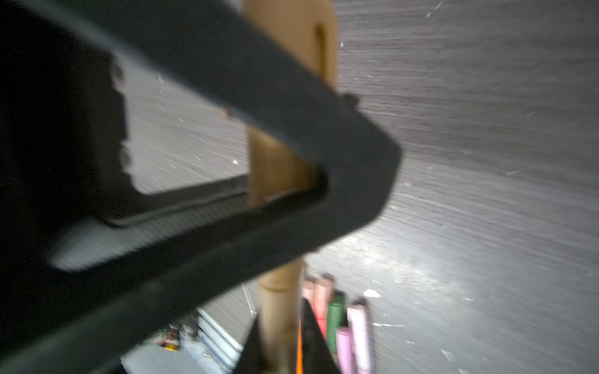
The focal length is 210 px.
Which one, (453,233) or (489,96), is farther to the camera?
(453,233)

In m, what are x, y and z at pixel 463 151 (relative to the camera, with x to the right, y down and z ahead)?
(0.113, -0.023, 0.137)

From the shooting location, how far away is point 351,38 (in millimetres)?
162

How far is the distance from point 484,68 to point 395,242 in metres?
0.122

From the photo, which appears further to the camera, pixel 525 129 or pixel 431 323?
pixel 431 323

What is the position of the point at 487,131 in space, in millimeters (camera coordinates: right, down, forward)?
(122, -33, 129)

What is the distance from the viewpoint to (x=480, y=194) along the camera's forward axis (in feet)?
0.447

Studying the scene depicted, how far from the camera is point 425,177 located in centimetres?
15.1

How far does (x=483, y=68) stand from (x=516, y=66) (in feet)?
0.046

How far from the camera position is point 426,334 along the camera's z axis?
17.1 cm

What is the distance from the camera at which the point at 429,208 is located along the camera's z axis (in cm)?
15.4

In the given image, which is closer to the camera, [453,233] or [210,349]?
[453,233]

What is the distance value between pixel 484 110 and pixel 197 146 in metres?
0.302

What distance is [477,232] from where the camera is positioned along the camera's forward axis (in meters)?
0.141

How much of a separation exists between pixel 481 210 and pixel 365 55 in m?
0.129

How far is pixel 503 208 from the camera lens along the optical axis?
0.432 ft

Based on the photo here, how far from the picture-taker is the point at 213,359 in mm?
378
